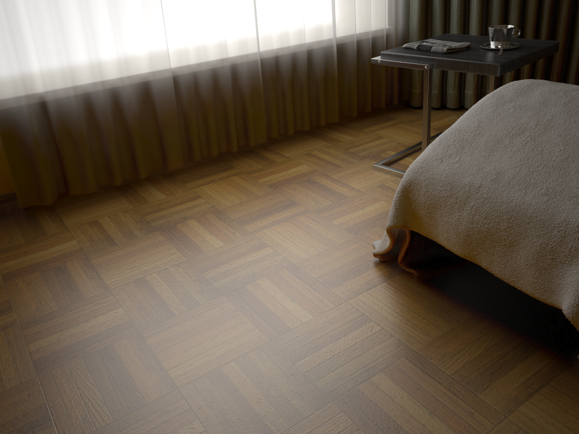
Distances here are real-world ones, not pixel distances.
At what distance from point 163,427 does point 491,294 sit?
93 cm

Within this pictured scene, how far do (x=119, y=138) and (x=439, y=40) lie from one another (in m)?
1.42

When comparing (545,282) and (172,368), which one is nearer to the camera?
(545,282)

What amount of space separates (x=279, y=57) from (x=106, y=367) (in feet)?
5.68

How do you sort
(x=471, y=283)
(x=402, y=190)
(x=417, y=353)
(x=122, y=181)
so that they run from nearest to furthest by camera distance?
(x=417, y=353)
(x=402, y=190)
(x=471, y=283)
(x=122, y=181)

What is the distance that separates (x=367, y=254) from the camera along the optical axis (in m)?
1.76

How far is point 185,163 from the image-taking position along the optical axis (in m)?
2.61

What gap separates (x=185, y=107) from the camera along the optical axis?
7.90 ft

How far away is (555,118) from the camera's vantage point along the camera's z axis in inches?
54.4

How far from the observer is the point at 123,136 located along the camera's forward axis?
2.31 meters

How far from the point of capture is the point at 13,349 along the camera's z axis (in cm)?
148

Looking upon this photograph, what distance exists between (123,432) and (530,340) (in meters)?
0.98

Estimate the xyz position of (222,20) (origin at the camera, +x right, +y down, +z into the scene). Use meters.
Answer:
(-0.30, -0.87, 2.32)

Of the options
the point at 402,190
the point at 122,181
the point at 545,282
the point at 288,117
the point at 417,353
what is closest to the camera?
the point at 545,282

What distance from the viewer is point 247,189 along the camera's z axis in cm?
228

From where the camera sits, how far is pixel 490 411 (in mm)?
1175

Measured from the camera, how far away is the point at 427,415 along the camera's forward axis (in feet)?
3.87

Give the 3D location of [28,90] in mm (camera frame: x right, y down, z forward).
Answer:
(-985, -477, 2010)

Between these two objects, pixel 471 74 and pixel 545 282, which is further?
pixel 471 74

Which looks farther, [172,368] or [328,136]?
[328,136]

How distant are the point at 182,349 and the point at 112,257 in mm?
589

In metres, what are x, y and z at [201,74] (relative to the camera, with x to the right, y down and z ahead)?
(-0.40, -0.64, 2.38)

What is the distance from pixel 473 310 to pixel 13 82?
176 centimetres
